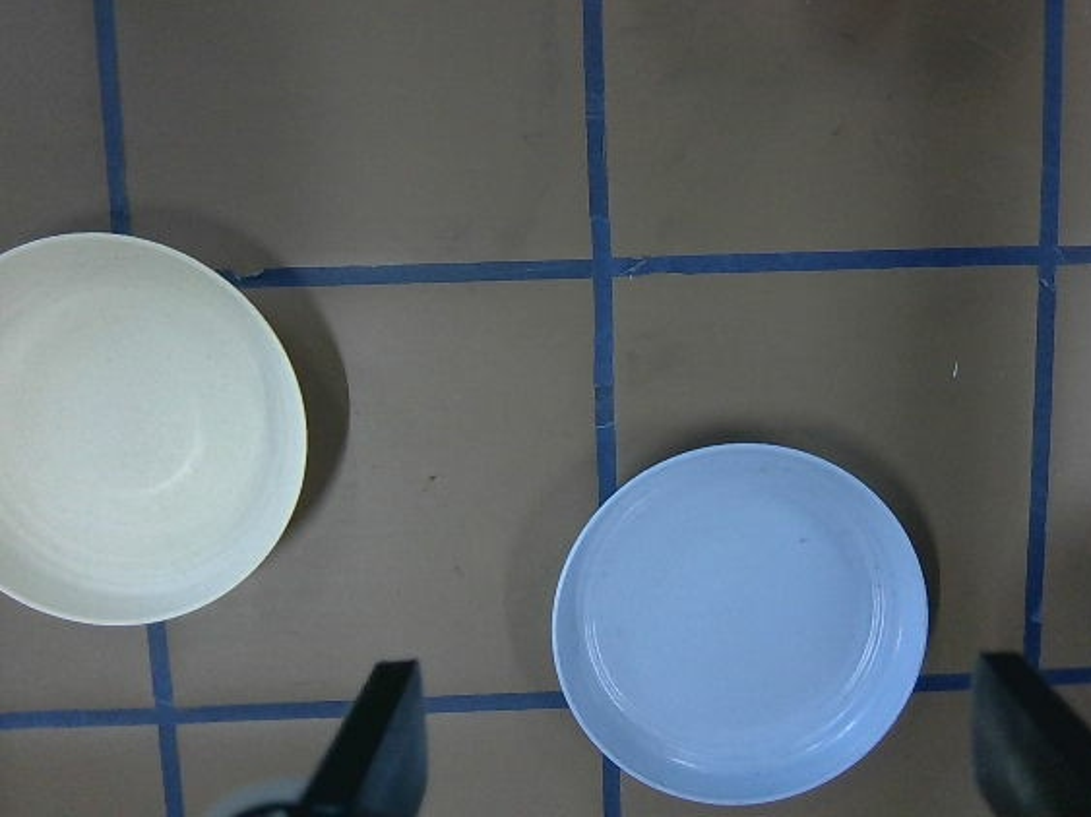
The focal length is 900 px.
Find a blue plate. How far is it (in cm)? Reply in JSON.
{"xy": [739, 618], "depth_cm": 50.1}
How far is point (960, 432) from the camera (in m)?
0.496
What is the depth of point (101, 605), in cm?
47.2
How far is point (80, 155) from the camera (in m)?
0.461
